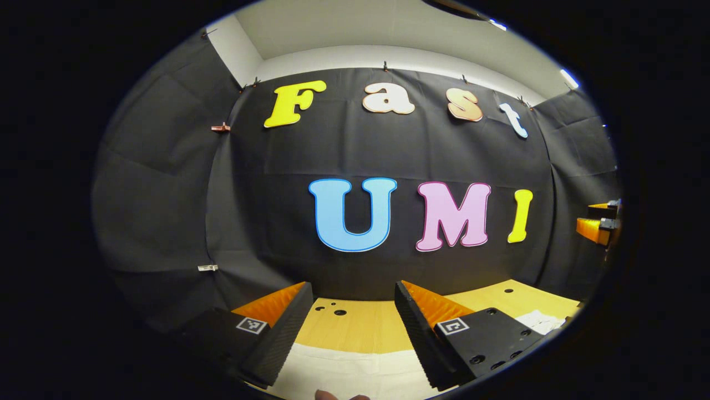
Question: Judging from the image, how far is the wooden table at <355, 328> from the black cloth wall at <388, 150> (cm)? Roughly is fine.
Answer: 81 centimeters

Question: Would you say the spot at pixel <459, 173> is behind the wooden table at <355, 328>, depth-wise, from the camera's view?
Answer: yep

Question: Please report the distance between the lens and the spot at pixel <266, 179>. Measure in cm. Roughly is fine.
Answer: 70 centimeters

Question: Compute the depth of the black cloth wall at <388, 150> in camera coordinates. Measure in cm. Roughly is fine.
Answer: 67 centimeters

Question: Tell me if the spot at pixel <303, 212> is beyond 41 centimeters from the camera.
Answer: yep

